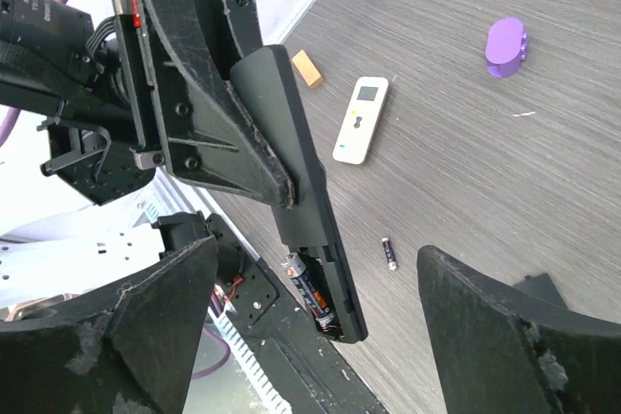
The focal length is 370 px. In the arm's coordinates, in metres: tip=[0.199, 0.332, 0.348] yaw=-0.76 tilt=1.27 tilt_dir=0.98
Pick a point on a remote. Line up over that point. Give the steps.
Remote: at (362, 114)
Where the gripper would land: (353, 266)
Offset right in the image: about -0.096 m (measured in the arm's xy plane; from this camera angle, the point appears right of the landing spot)
Offset up in the image: about 0.270 m
Image right, in the arm's axes = (cos(yaw), sin(yaw)) = (cos(-0.76), sin(-0.76)) = (0.725, -0.689)
Image up, in the arm's axes = (-sin(yaw), cos(yaw)) = (0.689, 0.725)
Move = offset right * image right + offset up * image up = -0.096 * (0.725, -0.689) + 0.270 * (0.689, 0.725) = (0.116, 0.262) m
Target = tip + move = (0.199, 0.332) + (0.116, 0.262) = (0.315, 0.594) m
Distance to move = sqrt(0.116^2 + 0.262^2) = 0.287 m
Lined up before moving (within 0.02 m)? 0.287 >= 0.02, so no
